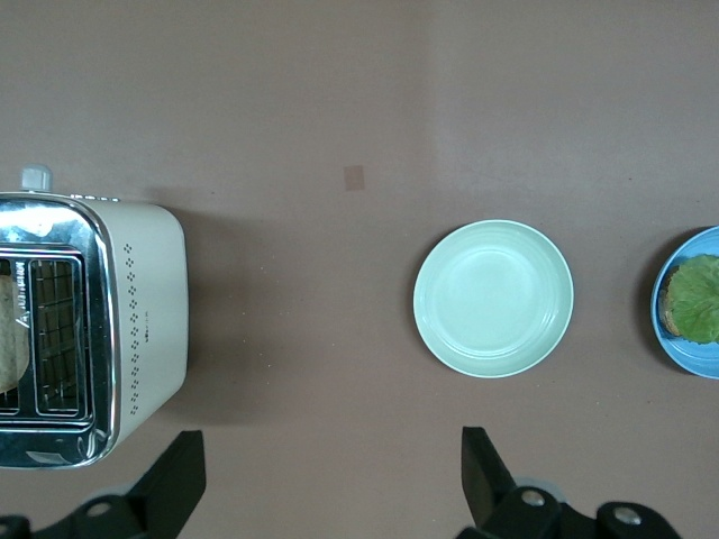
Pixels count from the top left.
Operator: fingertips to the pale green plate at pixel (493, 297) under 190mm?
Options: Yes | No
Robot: No
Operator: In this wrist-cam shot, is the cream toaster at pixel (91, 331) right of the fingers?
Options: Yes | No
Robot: No
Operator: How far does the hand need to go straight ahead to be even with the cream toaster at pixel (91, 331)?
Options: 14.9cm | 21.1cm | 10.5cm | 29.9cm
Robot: 21.1cm
